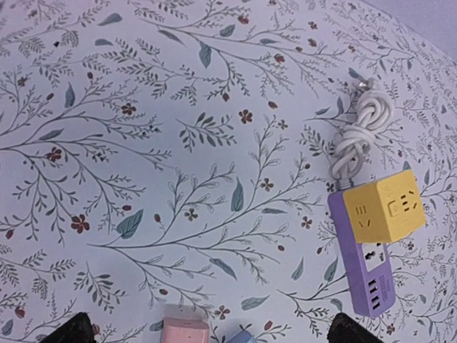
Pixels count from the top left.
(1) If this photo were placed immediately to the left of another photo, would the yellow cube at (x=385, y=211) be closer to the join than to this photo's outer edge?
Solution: Yes
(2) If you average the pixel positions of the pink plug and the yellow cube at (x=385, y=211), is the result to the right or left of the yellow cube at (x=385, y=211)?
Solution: Left
